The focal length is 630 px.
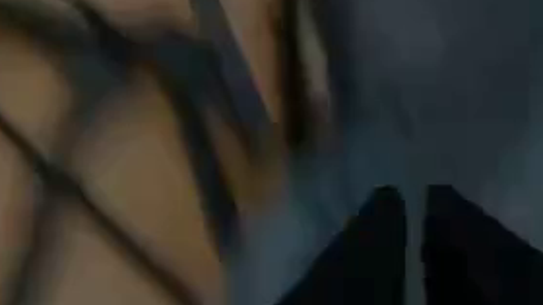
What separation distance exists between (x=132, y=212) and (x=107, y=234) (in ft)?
0.062

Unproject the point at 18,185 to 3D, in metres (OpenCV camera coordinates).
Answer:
(-0.147, 0.018, 0.395)

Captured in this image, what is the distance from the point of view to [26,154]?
0.405 m

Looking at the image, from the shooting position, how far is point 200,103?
1.443 feet

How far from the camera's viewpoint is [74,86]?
0.435 metres

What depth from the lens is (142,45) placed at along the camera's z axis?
18.08 inches

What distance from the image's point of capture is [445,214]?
0.296ft

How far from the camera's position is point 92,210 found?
393 mm

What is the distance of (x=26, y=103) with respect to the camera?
1.389 ft

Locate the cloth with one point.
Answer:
(390, 138)

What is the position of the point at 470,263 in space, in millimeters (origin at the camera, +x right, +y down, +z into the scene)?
(24, 13, 74)

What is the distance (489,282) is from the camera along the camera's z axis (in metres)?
0.069
